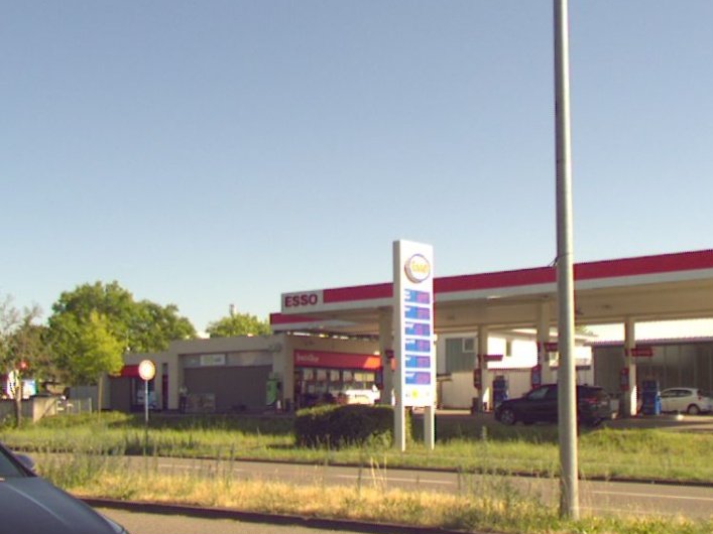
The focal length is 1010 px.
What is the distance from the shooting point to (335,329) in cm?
5223

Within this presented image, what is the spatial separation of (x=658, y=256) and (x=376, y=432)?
11654 mm

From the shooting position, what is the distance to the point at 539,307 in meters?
41.6

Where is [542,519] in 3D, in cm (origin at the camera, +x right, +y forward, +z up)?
(182, 988, -243)

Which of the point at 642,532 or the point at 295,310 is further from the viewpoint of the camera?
the point at 295,310

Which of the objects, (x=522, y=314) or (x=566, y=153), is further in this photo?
(x=522, y=314)

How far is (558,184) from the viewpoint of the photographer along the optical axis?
10075 mm

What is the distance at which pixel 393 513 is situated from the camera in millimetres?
10468

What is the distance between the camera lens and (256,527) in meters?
10.7

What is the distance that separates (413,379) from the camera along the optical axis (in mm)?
31421

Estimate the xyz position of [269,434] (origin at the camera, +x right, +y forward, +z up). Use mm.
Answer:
(-3521, 40287, -6637)

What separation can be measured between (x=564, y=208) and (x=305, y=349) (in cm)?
4612

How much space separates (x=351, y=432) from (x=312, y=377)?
25117 mm

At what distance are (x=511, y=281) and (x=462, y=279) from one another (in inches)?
84.3

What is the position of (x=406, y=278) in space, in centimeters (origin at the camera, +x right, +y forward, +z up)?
(155, 3163, -40)

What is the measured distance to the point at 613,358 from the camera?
63.5m

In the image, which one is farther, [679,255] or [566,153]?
[679,255]

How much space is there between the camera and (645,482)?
70.3 ft

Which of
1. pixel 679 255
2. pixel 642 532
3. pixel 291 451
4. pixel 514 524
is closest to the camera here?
pixel 642 532

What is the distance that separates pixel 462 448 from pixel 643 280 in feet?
33.1

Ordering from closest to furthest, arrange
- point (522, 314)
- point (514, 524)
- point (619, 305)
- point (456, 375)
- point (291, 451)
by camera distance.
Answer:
point (514, 524), point (291, 451), point (619, 305), point (522, 314), point (456, 375)

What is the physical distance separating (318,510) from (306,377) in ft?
150

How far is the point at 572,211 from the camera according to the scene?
33.0ft
